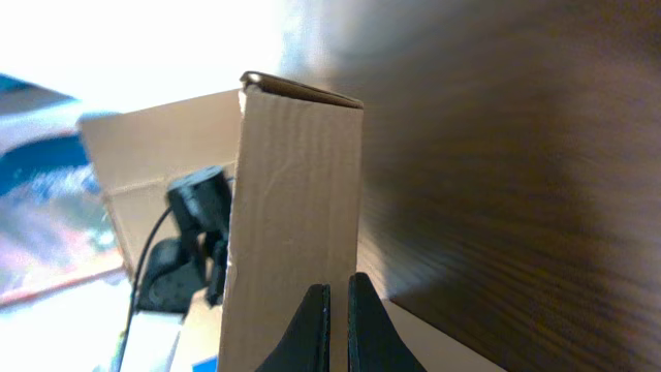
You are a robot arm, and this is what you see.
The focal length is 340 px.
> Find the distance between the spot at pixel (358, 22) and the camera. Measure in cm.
Estimated at 20.7 centimeters.
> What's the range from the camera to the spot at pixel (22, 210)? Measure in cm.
About 90.9 centimeters from the camera.
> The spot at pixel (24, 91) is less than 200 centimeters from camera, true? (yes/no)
Yes
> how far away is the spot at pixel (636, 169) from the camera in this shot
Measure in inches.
It's about 3.3 inches away.
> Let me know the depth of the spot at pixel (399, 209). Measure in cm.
Depth: 22.8 centimeters.
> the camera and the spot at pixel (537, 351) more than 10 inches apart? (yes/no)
No
